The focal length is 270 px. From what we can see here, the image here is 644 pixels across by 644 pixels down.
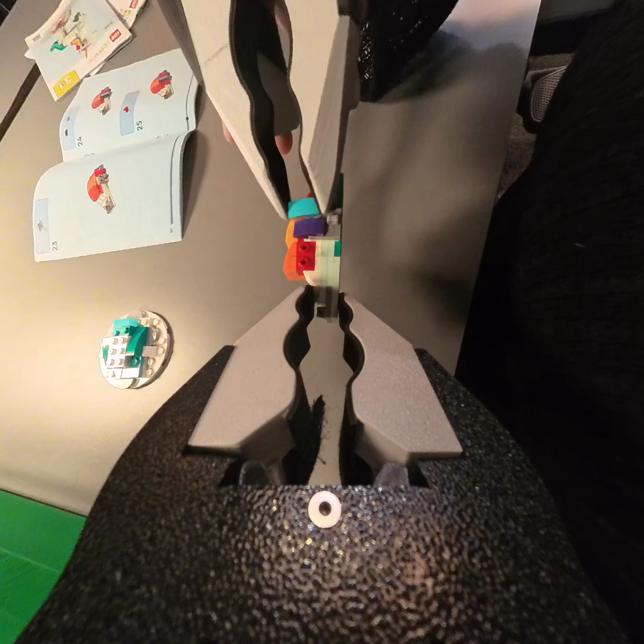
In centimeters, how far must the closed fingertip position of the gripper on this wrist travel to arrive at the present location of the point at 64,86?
47.3

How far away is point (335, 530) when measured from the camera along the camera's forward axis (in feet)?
0.155

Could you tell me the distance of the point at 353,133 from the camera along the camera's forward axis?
225 mm

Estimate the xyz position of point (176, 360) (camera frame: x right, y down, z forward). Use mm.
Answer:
(-114, 30, 213)

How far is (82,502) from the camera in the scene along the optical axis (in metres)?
0.201

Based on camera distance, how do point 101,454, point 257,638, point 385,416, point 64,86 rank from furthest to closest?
point 64,86, point 101,454, point 385,416, point 257,638

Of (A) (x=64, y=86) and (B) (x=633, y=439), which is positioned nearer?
(B) (x=633, y=439)

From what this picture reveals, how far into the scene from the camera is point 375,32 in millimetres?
182

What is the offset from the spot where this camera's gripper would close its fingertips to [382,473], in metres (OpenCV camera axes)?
(0.013, 0.048, -0.094)

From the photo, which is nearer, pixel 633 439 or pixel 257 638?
pixel 257 638

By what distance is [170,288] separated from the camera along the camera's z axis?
23.1 cm

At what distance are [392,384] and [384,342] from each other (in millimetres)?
21

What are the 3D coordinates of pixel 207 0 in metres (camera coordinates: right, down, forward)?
(-0.044, -0.124, 0.104)

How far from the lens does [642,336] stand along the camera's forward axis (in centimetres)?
7.8

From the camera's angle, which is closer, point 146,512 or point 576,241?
point 146,512

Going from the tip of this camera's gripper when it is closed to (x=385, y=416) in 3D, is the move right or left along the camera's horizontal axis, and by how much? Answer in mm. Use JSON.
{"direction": "right", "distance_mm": 17}

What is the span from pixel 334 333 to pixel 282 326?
0.087m

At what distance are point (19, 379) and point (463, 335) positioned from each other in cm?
37.3

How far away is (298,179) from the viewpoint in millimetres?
228

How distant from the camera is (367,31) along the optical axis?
0.180 meters

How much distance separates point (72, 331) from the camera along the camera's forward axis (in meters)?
0.244

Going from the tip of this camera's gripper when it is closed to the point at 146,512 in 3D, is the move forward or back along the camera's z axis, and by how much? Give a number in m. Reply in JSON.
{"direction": "back", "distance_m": 0.100}

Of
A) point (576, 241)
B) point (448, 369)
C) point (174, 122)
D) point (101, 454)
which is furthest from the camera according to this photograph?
point (174, 122)

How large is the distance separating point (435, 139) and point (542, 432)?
207 mm

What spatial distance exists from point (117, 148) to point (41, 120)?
0.157 meters

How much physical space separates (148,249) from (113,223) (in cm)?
5.0

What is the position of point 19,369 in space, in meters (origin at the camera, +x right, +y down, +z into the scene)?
(-0.276, 0.043, 0.247)
